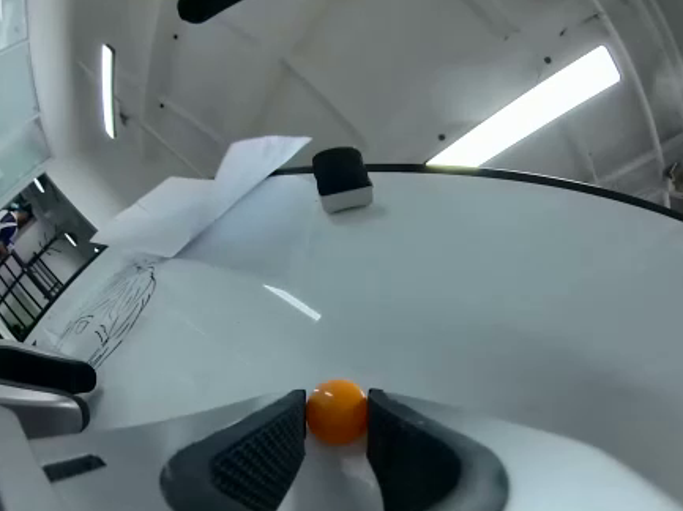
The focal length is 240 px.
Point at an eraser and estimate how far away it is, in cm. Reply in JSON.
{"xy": [343, 175], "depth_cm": 22.8}
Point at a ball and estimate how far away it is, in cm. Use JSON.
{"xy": [339, 414], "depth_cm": 10.4}
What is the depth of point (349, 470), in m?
0.09
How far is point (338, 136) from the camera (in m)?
2.14
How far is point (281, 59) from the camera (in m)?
1.74
